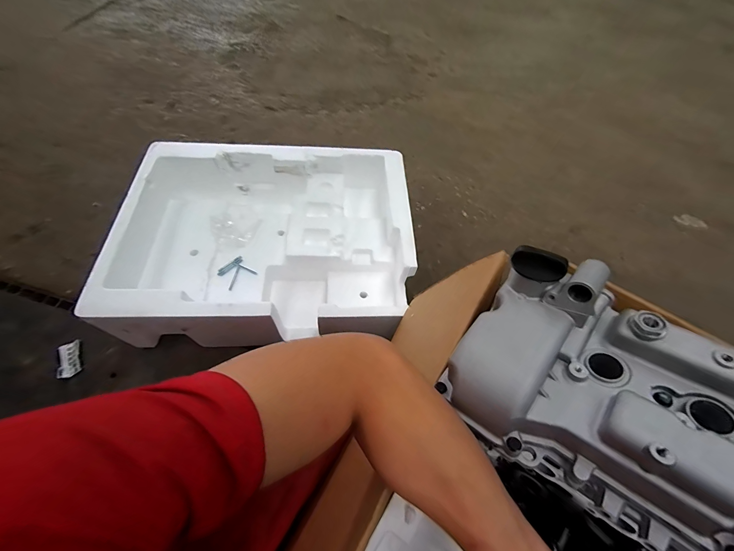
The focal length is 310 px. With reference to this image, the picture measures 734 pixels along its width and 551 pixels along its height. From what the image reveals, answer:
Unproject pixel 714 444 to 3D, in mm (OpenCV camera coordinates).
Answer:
(251, 122, 227)

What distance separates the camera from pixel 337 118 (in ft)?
4.594

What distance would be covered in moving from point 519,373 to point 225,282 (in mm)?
730

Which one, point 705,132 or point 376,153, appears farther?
point 705,132

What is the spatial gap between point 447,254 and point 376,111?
0.796 m

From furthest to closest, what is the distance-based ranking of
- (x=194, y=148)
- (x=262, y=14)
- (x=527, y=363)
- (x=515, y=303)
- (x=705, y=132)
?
1. (x=262, y=14)
2. (x=705, y=132)
3. (x=194, y=148)
4. (x=515, y=303)
5. (x=527, y=363)

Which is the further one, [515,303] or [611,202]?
[611,202]

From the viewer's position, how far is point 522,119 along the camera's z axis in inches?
51.22

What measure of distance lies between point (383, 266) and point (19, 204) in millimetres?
1316

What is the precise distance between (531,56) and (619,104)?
742mm

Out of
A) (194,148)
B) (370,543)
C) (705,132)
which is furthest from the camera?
(705,132)

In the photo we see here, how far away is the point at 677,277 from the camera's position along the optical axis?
3.650 ft

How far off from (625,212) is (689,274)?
0.951 feet

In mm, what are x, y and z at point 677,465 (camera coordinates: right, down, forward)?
(223, 136, 226)

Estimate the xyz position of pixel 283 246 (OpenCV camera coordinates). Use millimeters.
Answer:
(-230, -80, 867)

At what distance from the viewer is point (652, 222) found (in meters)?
1.186

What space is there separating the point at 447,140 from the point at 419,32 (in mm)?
927

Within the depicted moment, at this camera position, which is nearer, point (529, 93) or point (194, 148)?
point (194, 148)

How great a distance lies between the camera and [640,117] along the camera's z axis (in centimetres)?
131.3

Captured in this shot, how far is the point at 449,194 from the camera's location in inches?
46.78

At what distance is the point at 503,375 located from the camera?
296 millimetres

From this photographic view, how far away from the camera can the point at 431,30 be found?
1.802m

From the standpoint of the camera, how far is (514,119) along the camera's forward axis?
4.303ft
